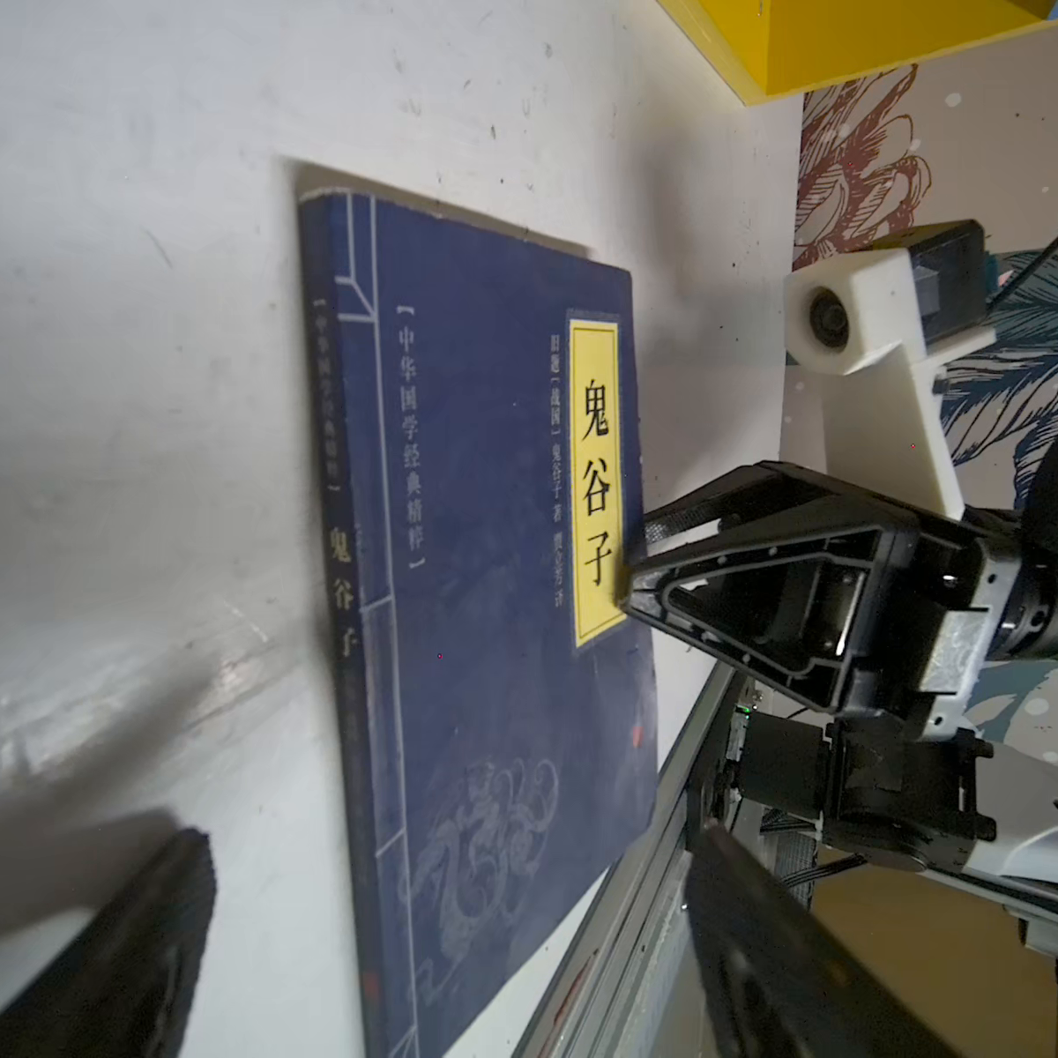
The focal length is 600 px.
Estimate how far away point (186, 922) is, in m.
0.087
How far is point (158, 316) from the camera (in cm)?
8.3
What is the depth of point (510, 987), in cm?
20.0
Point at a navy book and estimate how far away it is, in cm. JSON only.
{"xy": [470, 332], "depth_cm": 13.3}
